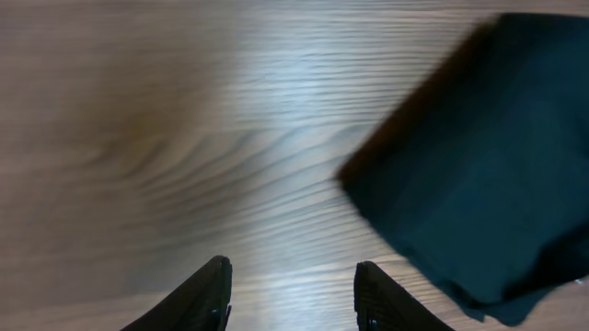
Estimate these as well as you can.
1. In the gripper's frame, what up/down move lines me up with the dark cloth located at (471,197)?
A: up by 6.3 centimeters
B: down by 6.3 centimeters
B
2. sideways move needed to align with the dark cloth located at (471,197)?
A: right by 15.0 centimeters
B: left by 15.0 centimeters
A
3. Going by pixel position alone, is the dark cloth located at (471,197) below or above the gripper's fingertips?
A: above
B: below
A
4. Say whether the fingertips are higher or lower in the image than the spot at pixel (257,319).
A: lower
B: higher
B
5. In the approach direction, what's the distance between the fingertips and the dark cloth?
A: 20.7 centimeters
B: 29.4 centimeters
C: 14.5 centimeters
C
